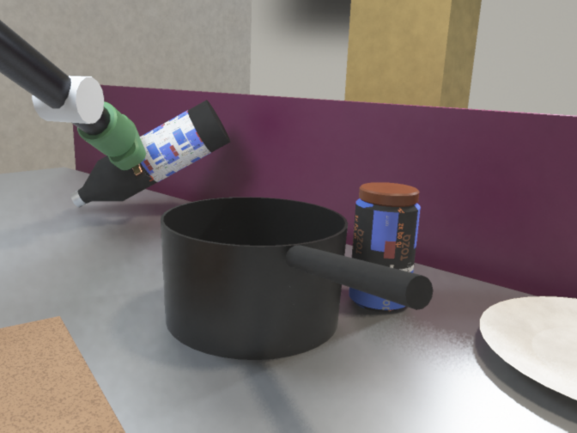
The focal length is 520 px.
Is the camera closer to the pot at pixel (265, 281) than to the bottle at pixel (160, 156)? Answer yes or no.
Yes
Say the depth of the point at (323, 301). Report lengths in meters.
0.514 m
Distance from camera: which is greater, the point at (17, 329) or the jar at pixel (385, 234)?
The jar at pixel (385, 234)
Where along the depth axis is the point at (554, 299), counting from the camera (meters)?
0.628 m
